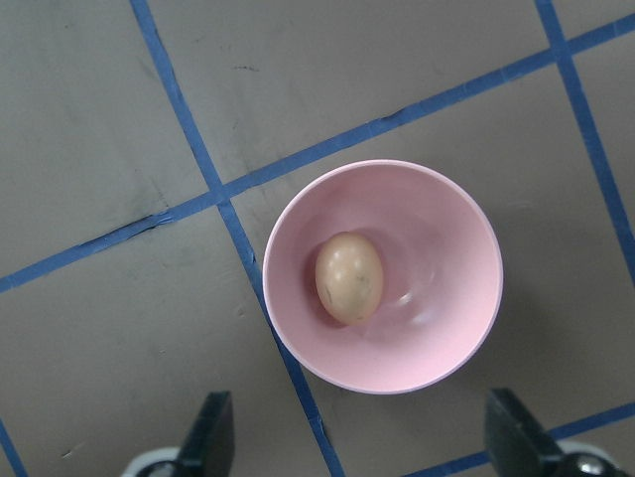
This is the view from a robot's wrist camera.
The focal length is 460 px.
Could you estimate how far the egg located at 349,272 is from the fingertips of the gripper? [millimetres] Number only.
124
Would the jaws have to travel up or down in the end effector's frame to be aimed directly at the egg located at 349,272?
up
